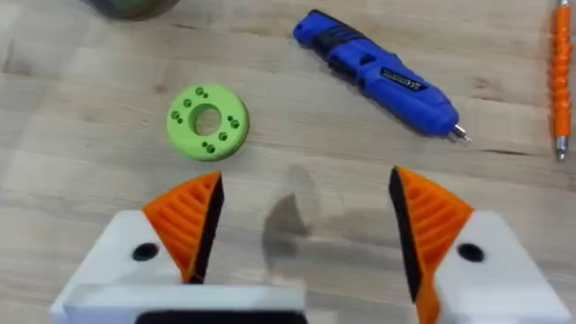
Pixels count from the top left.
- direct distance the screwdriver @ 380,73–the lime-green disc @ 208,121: 20.1 cm
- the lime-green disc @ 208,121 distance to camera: 41.0 cm
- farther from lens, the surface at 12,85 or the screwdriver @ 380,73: the surface at 12,85
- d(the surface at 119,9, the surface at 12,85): 16.8 cm
